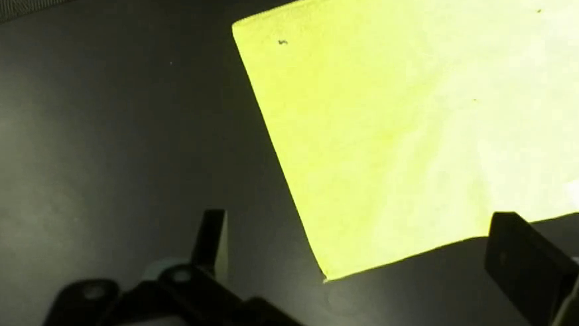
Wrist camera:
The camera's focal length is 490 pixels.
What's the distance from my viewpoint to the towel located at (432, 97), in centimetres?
53
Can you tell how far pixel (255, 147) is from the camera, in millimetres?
539
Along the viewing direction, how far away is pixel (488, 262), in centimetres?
16
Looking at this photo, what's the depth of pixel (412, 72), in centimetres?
52
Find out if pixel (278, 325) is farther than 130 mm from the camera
no
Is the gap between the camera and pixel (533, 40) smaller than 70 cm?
yes
